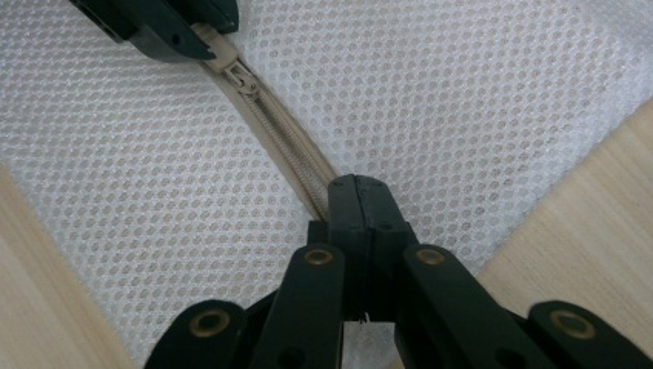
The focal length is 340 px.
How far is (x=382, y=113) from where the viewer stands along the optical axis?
0.390ft

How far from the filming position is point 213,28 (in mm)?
118

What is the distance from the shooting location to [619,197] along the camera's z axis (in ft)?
0.372

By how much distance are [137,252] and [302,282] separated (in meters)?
0.082

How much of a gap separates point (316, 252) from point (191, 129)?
0.250 feet

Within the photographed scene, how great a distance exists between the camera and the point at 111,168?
0.120 m

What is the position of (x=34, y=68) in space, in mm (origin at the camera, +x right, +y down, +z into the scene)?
(-109, -43, 125)

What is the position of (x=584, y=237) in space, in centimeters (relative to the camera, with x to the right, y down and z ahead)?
(8.7, 1.8, 11.2)

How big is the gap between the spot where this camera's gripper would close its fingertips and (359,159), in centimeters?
1.7

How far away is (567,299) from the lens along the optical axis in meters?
0.111

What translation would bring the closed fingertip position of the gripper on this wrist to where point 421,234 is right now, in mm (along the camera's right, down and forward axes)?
(24, 11, 2)

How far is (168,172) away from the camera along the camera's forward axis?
0.119 m

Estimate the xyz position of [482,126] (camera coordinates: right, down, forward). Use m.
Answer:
(0.055, -0.020, 0.117)

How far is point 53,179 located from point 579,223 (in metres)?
0.185

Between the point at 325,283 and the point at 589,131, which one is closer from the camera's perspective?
the point at 325,283

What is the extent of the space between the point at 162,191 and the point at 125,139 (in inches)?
0.96

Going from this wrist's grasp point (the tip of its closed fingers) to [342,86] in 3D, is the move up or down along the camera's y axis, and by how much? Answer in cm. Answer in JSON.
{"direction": "up", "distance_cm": 4.2}

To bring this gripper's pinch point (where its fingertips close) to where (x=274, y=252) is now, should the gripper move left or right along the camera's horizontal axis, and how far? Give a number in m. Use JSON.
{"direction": "left", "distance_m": 0.026}

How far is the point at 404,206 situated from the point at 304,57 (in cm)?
6.4

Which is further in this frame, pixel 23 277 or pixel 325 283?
pixel 23 277

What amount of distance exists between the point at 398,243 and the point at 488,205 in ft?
0.187

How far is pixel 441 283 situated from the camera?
2.39 inches

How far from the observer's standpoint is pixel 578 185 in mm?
114

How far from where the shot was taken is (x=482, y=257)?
0.369 feet
